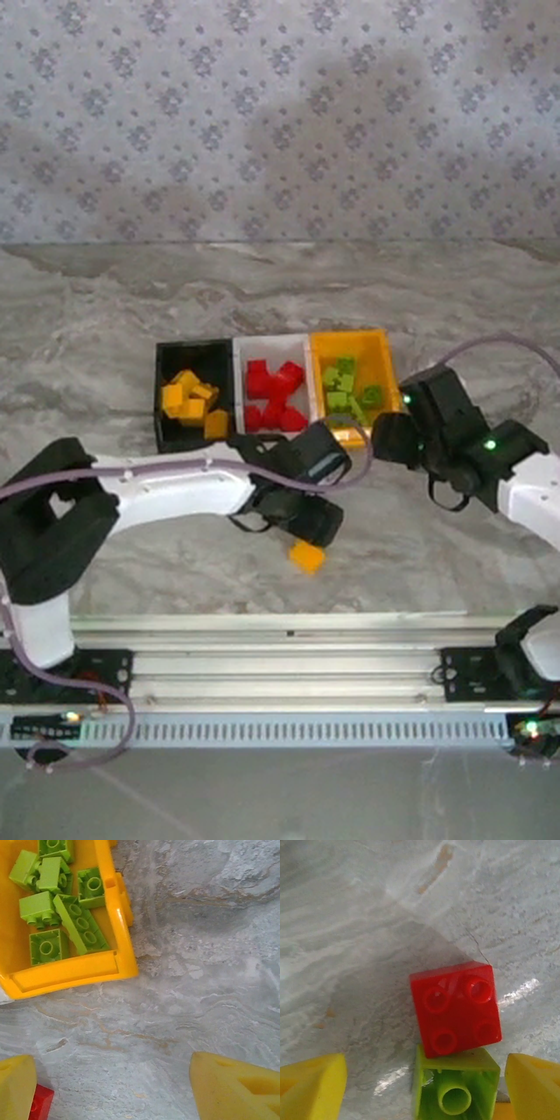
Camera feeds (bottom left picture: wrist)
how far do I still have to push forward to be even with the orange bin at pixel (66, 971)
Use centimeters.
Approx. 11.2 centimeters.
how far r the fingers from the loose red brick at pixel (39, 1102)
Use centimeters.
Something like 15.5 centimeters.
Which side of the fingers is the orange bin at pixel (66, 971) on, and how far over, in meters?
0.037 meters to the left, roughly.
